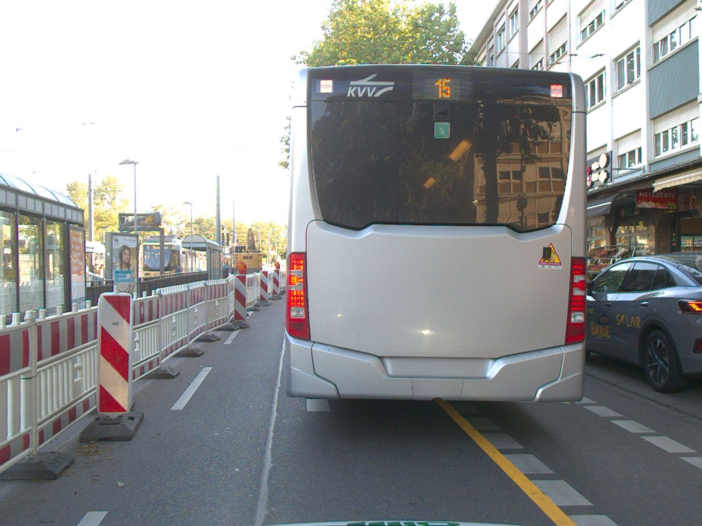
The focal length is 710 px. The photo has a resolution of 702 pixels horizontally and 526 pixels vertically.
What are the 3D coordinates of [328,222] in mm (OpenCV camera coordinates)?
(-176, -308, 5688)

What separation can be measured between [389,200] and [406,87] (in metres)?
0.88

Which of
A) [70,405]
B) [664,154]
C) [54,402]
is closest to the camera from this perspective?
[54,402]

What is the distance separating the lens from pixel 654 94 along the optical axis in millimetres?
21836

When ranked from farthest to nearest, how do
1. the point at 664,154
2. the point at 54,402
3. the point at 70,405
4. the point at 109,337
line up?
the point at 664,154
the point at 109,337
the point at 70,405
the point at 54,402

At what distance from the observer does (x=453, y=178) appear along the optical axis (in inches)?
225

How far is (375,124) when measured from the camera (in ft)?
18.7

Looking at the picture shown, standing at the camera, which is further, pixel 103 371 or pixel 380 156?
pixel 103 371

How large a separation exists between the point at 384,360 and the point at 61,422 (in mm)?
2578

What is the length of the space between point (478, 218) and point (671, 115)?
1801 cm

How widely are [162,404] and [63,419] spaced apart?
1.56 metres

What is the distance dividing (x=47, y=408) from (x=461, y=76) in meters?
4.07

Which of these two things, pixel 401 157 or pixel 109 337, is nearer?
pixel 401 157

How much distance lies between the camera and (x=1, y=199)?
11.3m

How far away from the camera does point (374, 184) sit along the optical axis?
5690mm

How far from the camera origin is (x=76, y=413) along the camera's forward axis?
598 centimetres

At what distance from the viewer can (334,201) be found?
5.72m

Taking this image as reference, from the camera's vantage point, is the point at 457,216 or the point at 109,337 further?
the point at 109,337

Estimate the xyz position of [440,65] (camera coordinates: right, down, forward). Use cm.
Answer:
(73, -155, 578)

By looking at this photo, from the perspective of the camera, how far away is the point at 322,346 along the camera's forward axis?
5.73 m

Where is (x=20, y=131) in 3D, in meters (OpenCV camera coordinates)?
(-10.32, -3.93, 22.31)

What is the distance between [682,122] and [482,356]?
17621mm

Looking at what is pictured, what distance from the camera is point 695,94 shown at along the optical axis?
1935 cm
